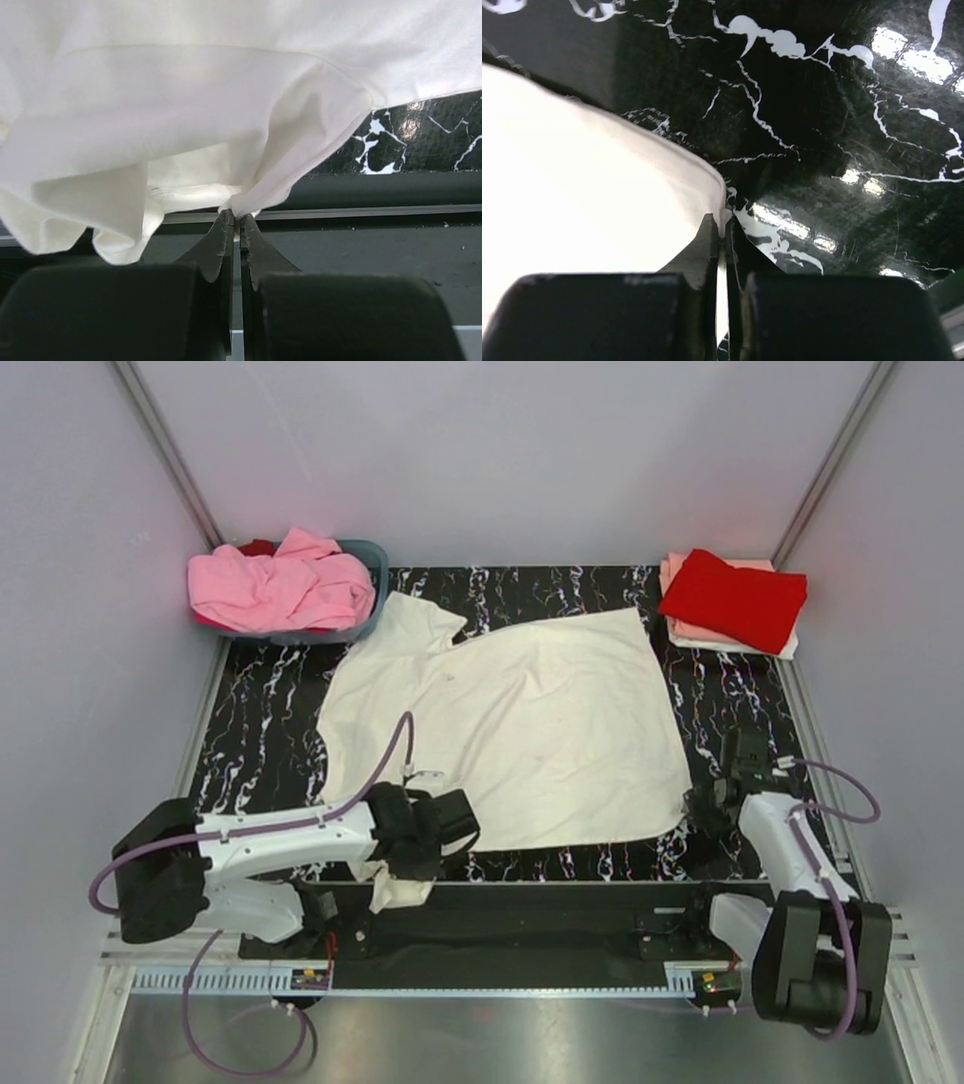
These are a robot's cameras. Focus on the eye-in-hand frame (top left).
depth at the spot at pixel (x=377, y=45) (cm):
13
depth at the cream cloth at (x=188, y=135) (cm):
14
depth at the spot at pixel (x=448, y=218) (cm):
19
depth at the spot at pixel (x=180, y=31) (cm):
12
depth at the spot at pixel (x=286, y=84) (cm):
13
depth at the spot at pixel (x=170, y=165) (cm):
16
